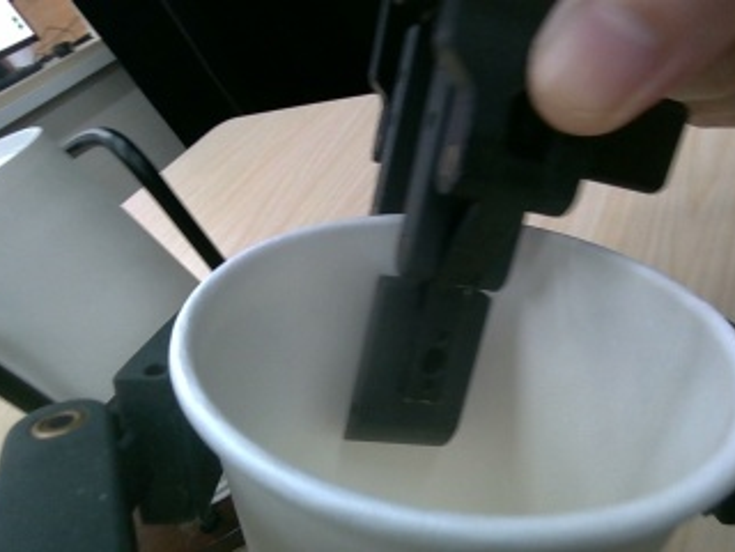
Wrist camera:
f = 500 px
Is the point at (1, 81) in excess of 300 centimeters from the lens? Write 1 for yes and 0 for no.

0

